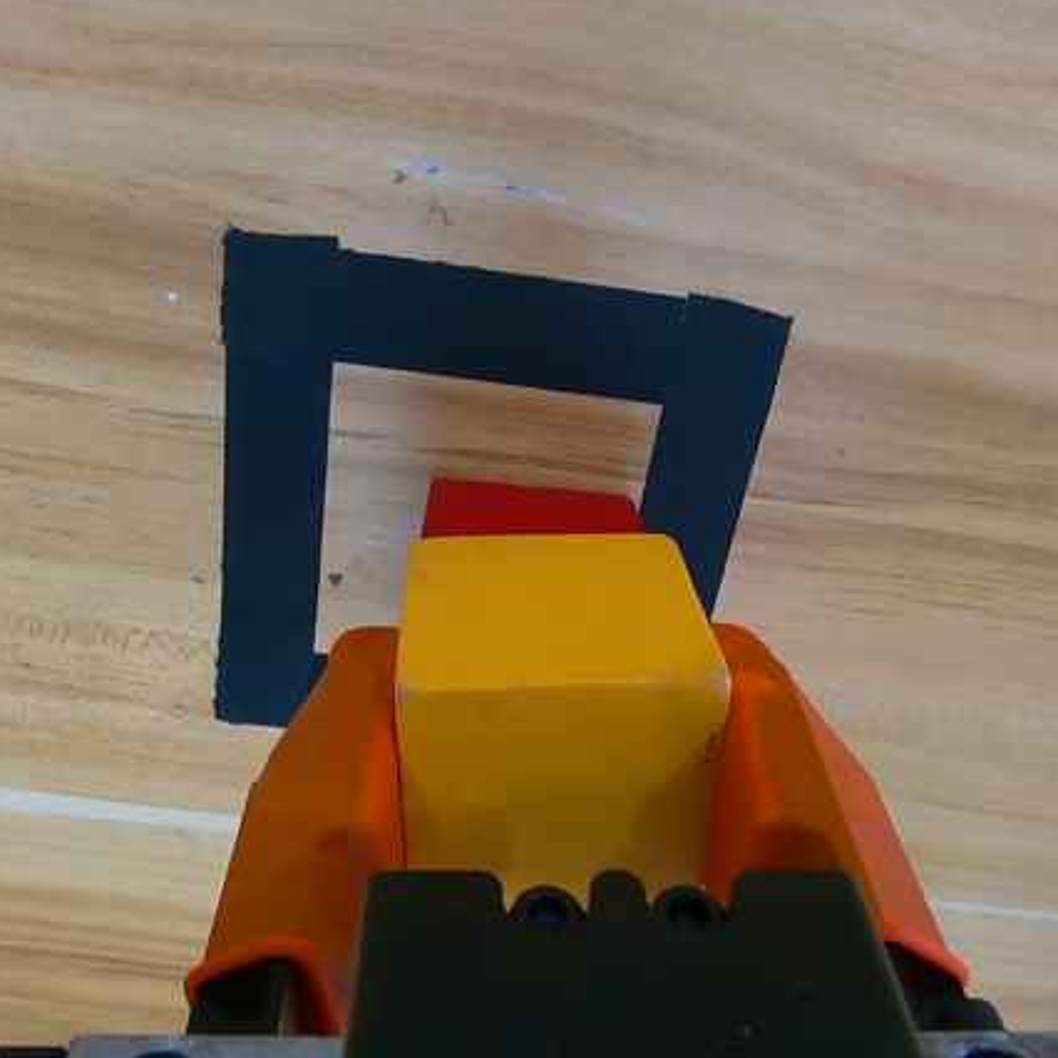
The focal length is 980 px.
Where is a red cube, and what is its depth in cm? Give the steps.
Position in the image: (530, 510)
Endpoints: (425, 509), (633, 504)
Span in pixels = sqrt((633 - 425)^2 + (509 - 504)^2) = 208 px
True span ≈ 4.1 cm
Distance = focal length * true span / span in pixels = 980 * 4.1 / 208 = 19.3 cm
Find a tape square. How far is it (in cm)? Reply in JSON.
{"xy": [271, 460], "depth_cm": 18.9}
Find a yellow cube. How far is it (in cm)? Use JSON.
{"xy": [557, 694], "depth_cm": 11.6}
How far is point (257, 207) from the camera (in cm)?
16.9
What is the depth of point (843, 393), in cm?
18.2
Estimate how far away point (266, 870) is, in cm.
9.8
